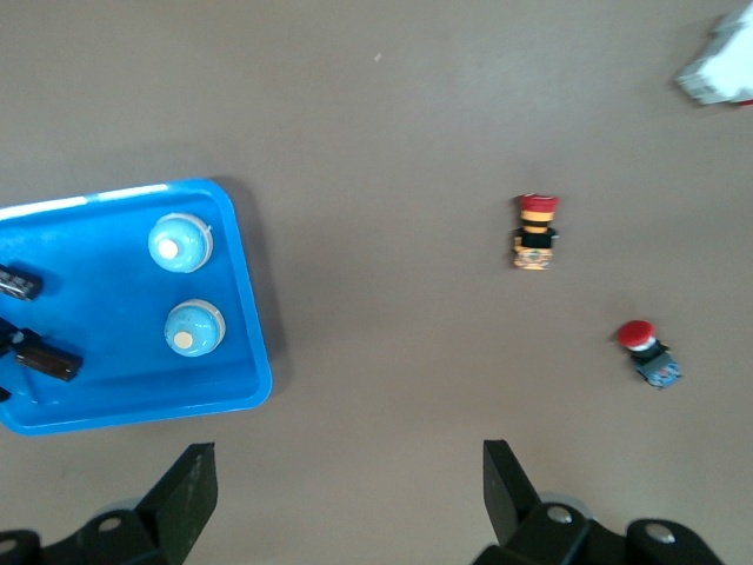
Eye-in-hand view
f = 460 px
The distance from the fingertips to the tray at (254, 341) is 363 millimeters.
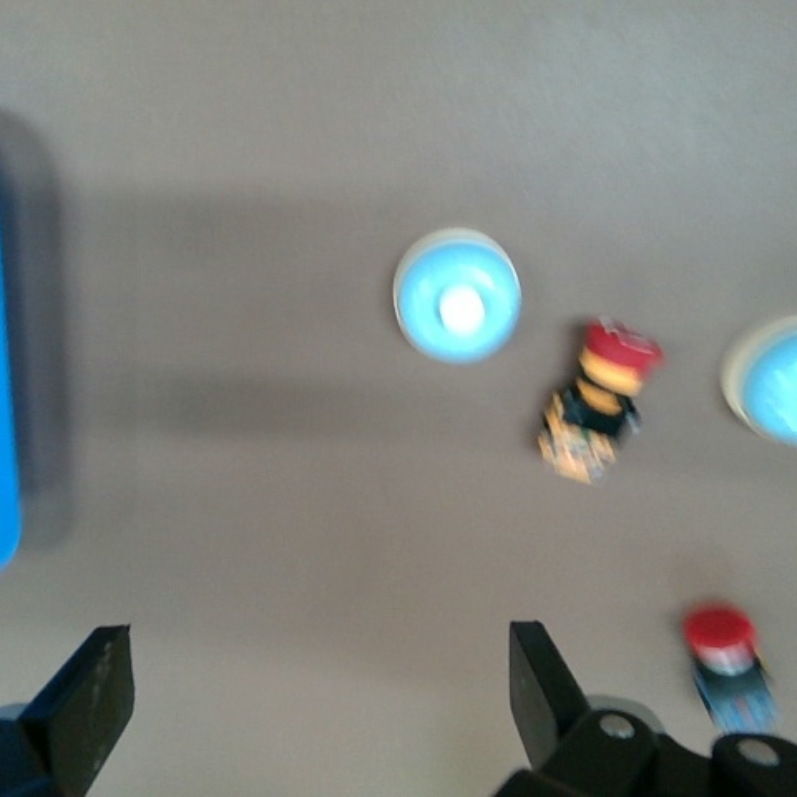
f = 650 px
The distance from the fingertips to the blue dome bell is 178 millimeters.
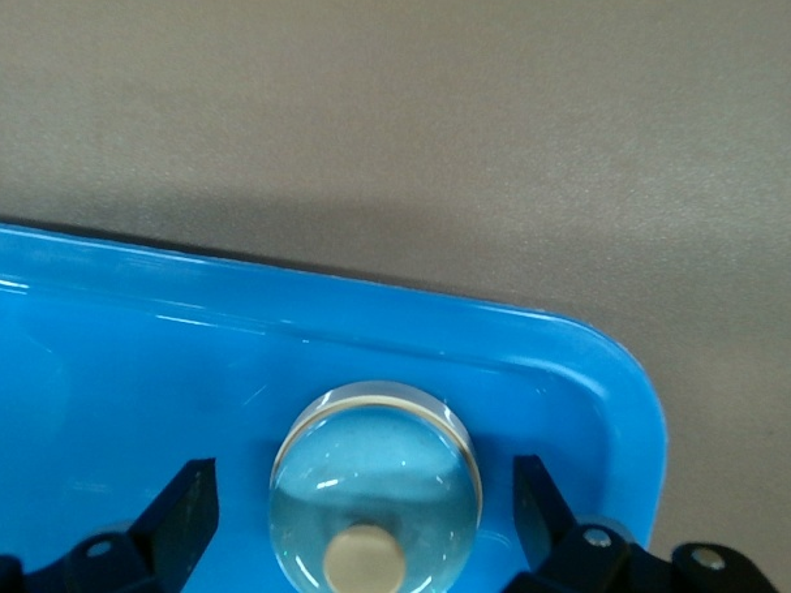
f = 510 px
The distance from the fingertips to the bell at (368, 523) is 40 millimeters.
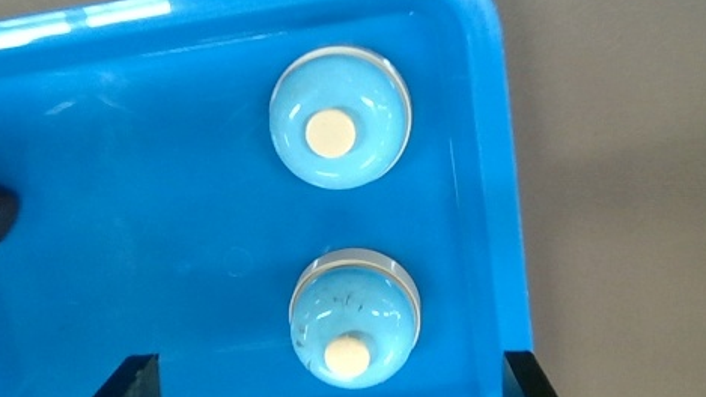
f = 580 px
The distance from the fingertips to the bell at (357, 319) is 91 millimeters.
